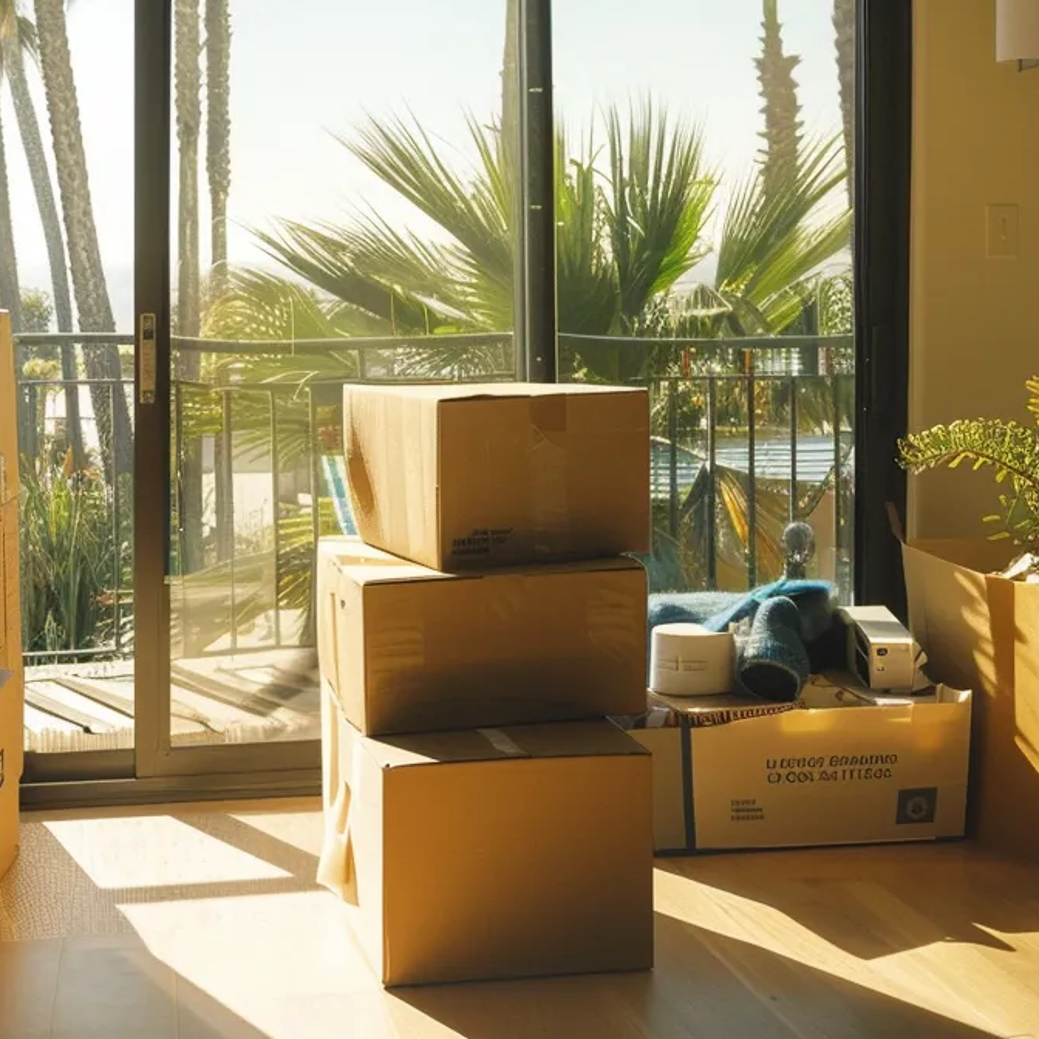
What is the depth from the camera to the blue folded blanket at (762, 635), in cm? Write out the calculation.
Edges: (649, 626), (838, 607)
True size parallel to the image plane ≈ 36.0 cm
Size in the image = √((838 - 649)² + (626 - 607)²) = 190 px
Focal length ≈ 1970 px
Depth = focal length · true size / size in the image = 1970 · 36.0 / 190 = 373.3 cm
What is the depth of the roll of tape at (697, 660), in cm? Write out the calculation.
Edges: (648, 658), (735, 658)
True size parallel to the image plane ≈ 15.9 cm
Size in the image = 735 - 648 = 87 px
Depth = focal length · true size / size in the image = 1970 · 15.9 / 87 = 360.0 cm
